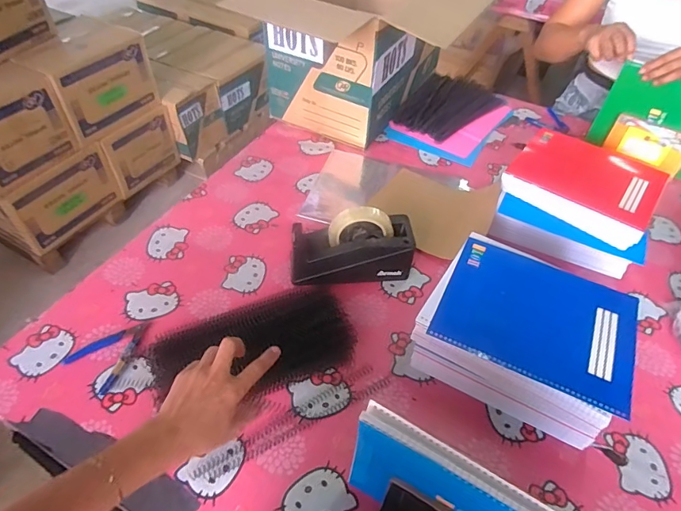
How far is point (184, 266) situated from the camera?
0.797 meters

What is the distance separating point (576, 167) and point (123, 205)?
6.525 ft

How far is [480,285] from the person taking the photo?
64.8cm

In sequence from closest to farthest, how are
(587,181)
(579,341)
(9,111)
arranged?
(579,341)
(587,181)
(9,111)

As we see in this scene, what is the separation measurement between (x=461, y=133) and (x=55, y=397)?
3.204ft

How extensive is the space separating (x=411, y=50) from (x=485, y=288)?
0.655 meters

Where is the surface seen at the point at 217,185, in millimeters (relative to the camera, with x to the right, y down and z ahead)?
(-262, -149, 955)

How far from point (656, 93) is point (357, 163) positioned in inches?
25.09

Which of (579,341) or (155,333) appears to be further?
(155,333)

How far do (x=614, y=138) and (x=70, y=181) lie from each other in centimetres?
194.5

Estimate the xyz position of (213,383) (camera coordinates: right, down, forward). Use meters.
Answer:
(-0.144, 0.146, 0.508)

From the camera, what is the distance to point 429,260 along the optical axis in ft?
2.699

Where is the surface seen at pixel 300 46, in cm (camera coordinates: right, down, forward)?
(-8.6, -44.4, 94.8)

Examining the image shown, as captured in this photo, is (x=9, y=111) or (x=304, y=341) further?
(x=9, y=111)

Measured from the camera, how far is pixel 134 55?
1.913 m

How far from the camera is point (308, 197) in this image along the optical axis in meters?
0.933

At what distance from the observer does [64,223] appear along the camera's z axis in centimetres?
190.3

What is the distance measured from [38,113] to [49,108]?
4.4 centimetres

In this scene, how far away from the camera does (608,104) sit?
1000mm

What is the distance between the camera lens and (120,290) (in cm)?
75.3

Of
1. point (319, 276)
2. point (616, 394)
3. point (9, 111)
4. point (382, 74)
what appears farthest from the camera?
point (9, 111)

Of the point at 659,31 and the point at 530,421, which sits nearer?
the point at 530,421

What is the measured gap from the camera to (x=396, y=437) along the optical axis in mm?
402
